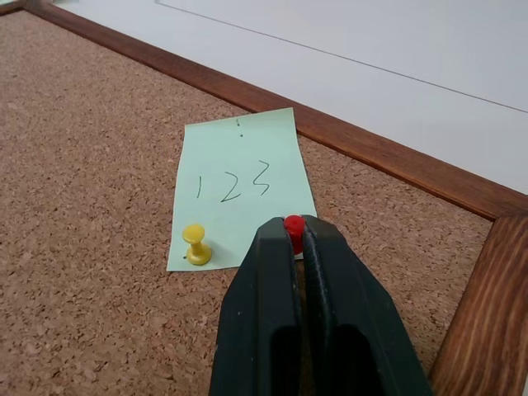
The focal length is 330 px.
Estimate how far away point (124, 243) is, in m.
0.11
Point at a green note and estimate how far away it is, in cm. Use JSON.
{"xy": [238, 186], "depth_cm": 12.2}
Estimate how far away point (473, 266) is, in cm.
10.0
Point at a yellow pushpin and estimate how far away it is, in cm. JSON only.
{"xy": [196, 244], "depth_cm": 9.7}
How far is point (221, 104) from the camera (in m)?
0.16
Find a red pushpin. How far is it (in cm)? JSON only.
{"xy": [293, 223], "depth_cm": 9.7}
